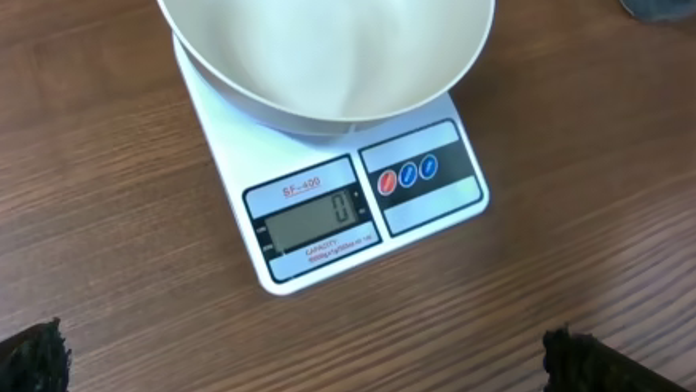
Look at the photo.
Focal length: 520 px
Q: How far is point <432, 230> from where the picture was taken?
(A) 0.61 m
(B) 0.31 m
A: B
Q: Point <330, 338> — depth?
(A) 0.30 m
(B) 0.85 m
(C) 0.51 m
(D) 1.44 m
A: A
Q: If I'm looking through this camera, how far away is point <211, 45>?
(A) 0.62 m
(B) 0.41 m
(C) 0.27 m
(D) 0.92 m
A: C
